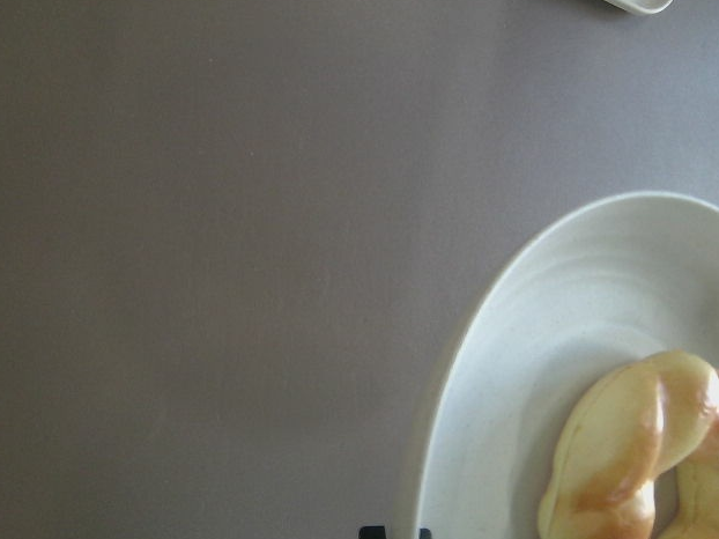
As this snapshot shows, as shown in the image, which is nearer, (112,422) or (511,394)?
(511,394)

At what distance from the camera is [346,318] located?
0.303 meters

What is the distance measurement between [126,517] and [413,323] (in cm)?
18.1

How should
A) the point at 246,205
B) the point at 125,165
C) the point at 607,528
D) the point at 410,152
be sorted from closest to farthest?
the point at 607,528 → the point at 125,165 → the point at 246,205 → the point at 410,152

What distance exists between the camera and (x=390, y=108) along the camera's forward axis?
1.010ft

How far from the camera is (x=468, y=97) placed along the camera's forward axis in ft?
1.078

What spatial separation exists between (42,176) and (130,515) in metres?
0.165

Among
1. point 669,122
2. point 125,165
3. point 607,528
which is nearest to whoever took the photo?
point 607,528

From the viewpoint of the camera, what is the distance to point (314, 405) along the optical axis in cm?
29.7

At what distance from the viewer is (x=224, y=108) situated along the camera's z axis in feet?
0.887

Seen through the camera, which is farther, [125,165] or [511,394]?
[125,165]

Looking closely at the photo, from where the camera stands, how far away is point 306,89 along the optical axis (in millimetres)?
287

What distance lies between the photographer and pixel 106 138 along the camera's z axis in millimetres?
249

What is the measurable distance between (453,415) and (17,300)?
19.6 cm

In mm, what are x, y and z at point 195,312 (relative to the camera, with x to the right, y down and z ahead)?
(-82, 22, 270)

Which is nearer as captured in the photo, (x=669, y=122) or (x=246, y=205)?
(x=246, y=205)

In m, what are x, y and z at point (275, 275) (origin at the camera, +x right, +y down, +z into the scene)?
(-0.045, 0.003, 0.286)

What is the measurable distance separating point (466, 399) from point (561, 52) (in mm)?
272

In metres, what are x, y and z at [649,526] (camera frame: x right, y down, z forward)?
(0.102, 0.091, 0.189)

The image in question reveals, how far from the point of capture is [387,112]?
1.008 feet

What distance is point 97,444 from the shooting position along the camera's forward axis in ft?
0.831

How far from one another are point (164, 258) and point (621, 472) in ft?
0.707

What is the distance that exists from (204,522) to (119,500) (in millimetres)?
43
